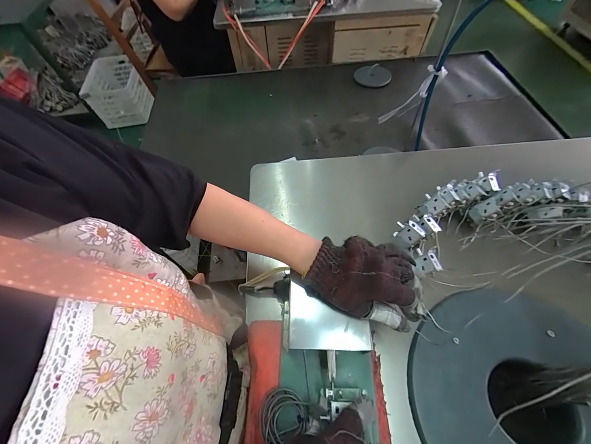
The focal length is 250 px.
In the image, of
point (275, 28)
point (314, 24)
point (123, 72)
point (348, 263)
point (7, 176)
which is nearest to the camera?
point (7, 176)

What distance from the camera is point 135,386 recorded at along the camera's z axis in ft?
0.561

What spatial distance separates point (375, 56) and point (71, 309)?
1359 millimetres

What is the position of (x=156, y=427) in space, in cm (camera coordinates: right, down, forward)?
(-9.7, 14.3, 17.5)

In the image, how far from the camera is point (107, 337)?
16.6 cm

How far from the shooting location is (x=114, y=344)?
0.167m

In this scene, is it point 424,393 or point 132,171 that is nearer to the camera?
point 132,171

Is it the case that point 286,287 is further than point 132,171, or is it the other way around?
point 286,287

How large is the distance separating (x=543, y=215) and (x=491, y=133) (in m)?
0.588

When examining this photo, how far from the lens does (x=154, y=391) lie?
179mm

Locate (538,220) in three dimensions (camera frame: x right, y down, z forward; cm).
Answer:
(45.5, -0.4, 47.0)

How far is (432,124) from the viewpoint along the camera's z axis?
925mm

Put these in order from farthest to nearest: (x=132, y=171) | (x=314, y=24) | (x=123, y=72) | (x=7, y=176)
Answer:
(x=123, y=72), (x=314, y=24), (x=132, y=171), (x=7, y=176)

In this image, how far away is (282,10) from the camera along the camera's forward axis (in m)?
0.973

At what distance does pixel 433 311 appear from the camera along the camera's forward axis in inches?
16.57

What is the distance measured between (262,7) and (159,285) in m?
1.127

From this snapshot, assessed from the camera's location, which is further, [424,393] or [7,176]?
[424,393]

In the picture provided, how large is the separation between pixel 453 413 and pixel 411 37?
138.6 centimetres

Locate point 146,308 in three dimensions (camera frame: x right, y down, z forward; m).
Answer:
(-0.115, 0.066, 0.193)

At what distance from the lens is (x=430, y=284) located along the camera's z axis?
0.438 meters

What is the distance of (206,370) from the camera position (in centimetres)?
25.1

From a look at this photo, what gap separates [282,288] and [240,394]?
157 millimetres

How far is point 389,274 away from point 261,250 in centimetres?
16.8
